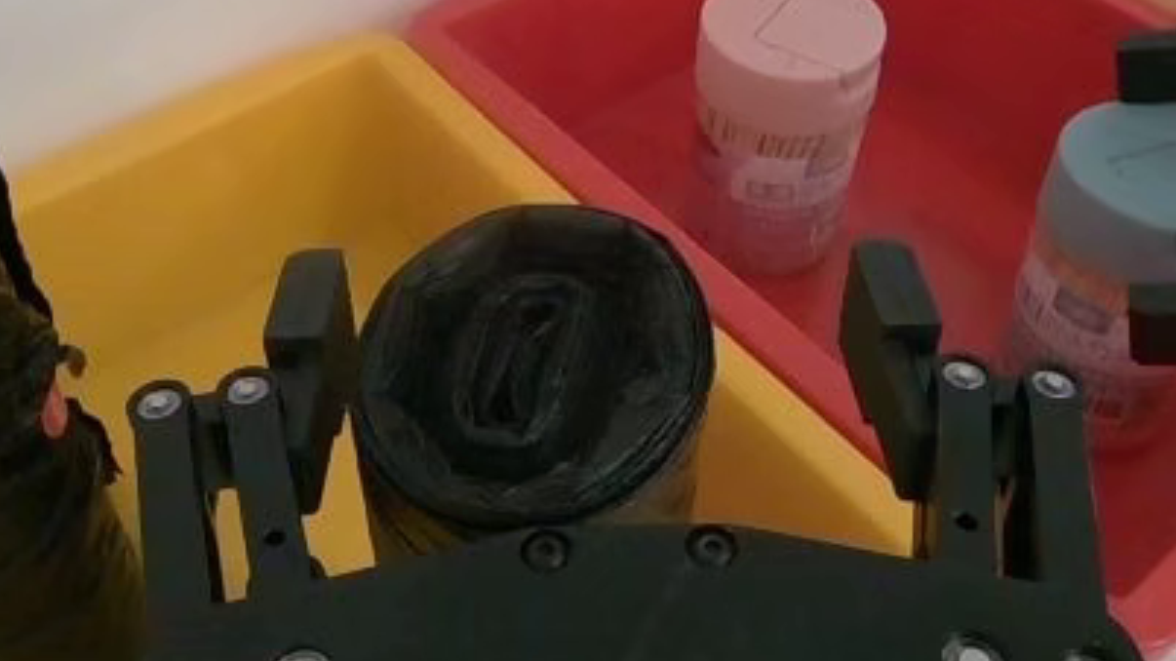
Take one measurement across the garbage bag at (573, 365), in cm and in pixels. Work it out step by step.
Real size ≈ 4.5 cm
Edges: (354, 399), (715, 344)
Apparent size = √((715 - 354)² + (399 - 344)²) = 365 px
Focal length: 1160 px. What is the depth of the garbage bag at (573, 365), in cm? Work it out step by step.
Distance = focal length · real size / apparent size = 1160 · 4.5 / 365 = 14.3 cm
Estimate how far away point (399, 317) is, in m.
0.14
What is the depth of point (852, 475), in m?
0.22
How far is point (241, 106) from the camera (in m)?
0.31
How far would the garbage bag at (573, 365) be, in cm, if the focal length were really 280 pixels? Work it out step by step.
Distance = focal length · real size / apparent size = 280 · 4.5 / 365 = 3.5 cm
